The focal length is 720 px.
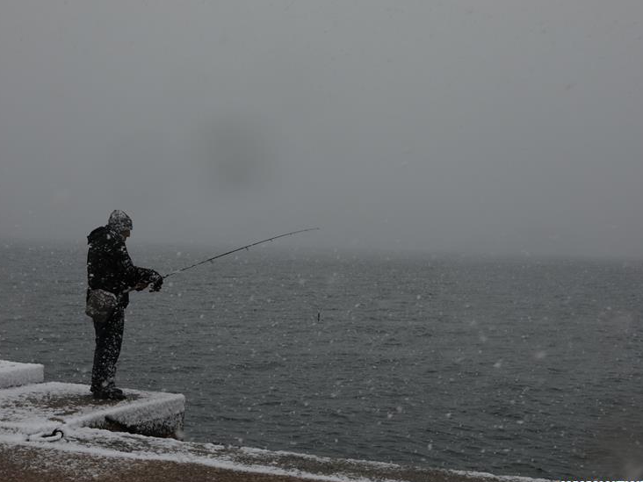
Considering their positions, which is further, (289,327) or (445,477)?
(289,327)

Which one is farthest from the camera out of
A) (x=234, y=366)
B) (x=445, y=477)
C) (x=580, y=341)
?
(x=580, y=341)

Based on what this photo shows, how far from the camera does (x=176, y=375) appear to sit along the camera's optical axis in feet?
75.5

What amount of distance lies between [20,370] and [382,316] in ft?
133

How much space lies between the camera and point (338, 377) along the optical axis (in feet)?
80.1

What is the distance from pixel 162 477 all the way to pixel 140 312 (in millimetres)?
41549

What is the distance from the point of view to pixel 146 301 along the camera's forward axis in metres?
52.3

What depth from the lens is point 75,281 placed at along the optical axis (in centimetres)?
6854

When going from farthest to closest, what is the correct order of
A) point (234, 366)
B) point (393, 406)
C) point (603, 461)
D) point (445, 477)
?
1. point (234, 366)
2. point (393, 406)
3. point (603, 461)
4. point (445, 477)

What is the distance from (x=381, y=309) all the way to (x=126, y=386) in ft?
108

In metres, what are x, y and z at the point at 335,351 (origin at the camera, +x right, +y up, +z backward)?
(0.57, -4.69, -30.45)

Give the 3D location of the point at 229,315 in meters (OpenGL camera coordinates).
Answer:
(-5.55, -4.52, -43.31)

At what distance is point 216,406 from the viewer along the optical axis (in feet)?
62.7

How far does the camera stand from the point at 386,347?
32.4 meters

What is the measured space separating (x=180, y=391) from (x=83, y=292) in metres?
37.4

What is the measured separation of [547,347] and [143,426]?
1264 inches

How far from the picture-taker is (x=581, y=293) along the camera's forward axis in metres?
78.5

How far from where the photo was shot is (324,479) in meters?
3.87

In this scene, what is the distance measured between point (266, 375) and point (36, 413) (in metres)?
19.5

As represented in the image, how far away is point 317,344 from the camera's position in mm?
32335

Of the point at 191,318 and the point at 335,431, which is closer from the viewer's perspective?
the point at 335,431

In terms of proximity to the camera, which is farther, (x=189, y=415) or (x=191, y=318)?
(x=191, y=318)

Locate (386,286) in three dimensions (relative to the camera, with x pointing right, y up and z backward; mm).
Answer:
(7257, -5089, -80087)
